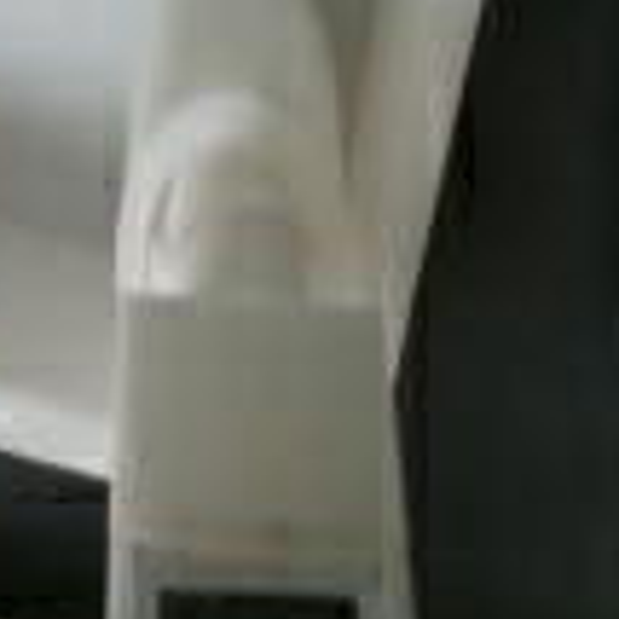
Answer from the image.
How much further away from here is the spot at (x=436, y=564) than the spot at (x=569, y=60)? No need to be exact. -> Roughly 4 cm
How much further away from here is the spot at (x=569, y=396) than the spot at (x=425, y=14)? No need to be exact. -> Roughly 5 cm
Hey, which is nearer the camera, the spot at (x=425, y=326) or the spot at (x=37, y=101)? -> The spot at (x=37, y=101)
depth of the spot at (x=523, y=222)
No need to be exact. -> Roughly 16 cm
